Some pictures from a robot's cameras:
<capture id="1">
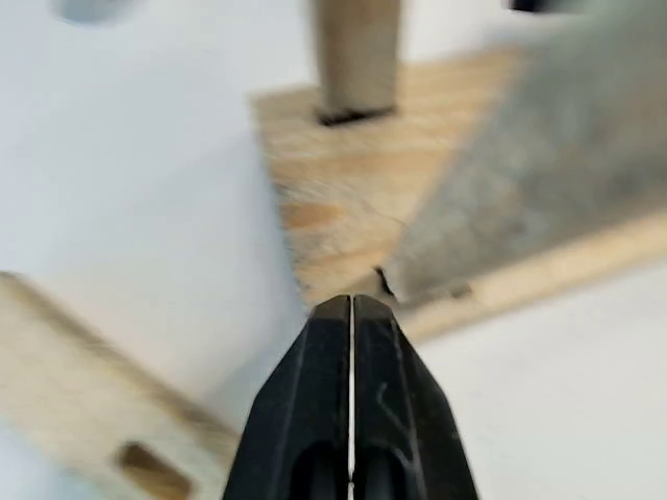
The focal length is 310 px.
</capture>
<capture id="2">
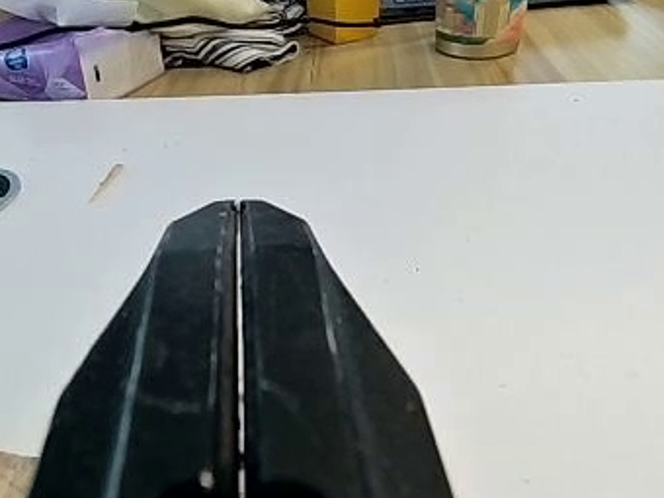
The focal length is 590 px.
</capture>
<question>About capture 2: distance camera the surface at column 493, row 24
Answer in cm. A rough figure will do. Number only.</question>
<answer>45</answer>
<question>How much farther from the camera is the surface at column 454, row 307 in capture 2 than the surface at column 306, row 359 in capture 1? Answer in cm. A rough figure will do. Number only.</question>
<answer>17</answer>
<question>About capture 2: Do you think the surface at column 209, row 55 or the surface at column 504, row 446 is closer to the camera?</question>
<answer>surface at column 504, row 446</answer>
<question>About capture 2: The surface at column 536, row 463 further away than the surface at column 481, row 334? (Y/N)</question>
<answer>N</answer>
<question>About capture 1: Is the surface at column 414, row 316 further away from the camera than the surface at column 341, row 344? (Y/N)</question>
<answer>Y</answer>
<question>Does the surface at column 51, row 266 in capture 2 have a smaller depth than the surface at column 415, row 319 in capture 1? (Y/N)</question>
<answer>N</answer>
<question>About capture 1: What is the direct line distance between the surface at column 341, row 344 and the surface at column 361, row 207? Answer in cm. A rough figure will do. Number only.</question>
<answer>7</answer>
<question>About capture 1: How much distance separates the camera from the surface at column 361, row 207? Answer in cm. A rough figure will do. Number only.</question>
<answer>12</answer>
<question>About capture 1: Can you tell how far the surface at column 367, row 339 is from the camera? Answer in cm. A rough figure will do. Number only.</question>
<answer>7</answer>
